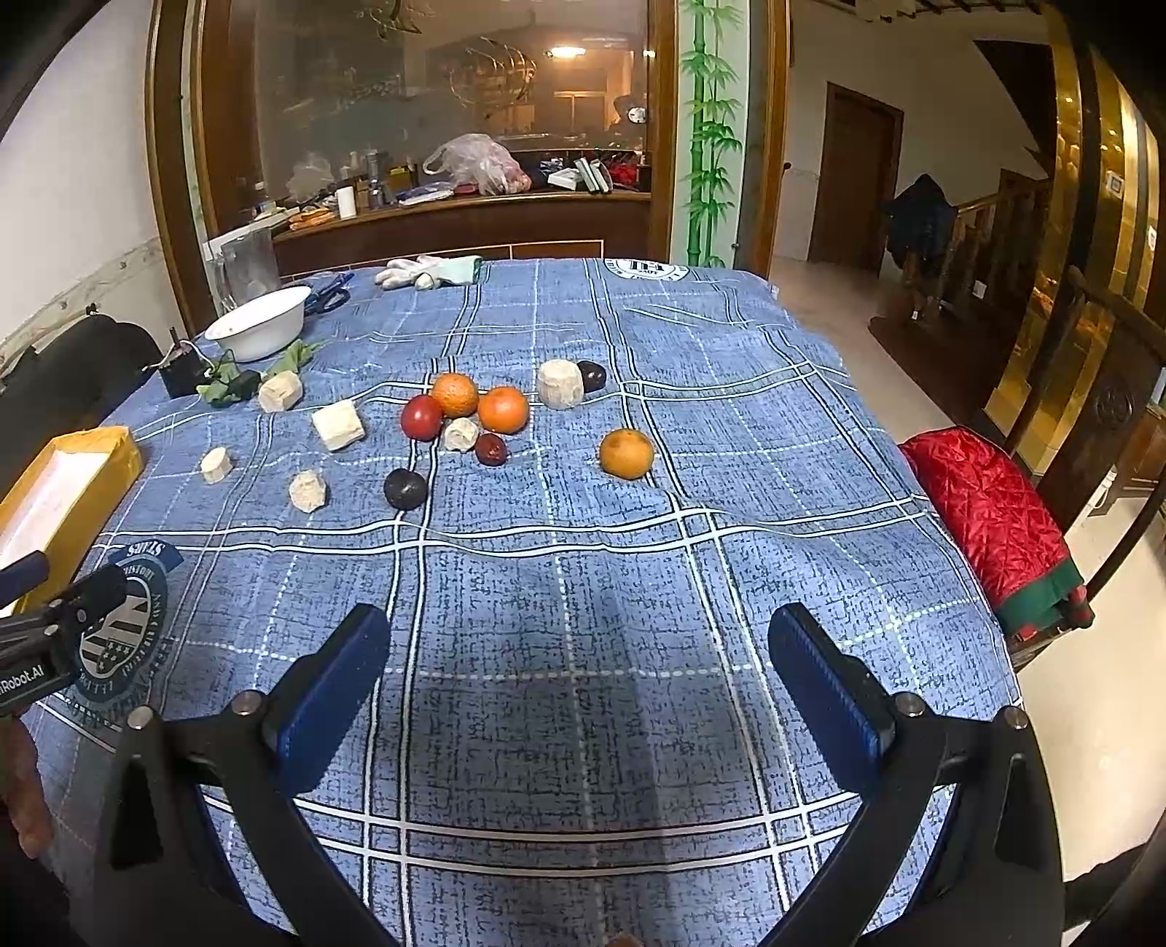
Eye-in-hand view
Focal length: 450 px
**Question:** Moving the orange at pixel x=503, y=409 horizontally to reach the white bowl at pixel x=264, y=323: right or left?
(a) left
(b) right
**Answer:** a

**Question:** Robot gripper fingers open to 0.051 m: is the rough tan round fruit at pixel x=625, y=452 too wide to fit between them?
(a) Yes
(b) No
**Answer:** b

**Question:** For the rough tan round fruit at pixel x=625, y=452 to end up at the white bowl at pixel x=264, y=323, does it shift right or left?
(a) right
(b) left
**Answer:** b

**Question:** With the camera as the reference point, is the rough tan round fruit at pixel x=625, y=452 farther or closer than the white bowl at pixel x=264, y=323?
(a) farther
(b) closer
**Answer:** b

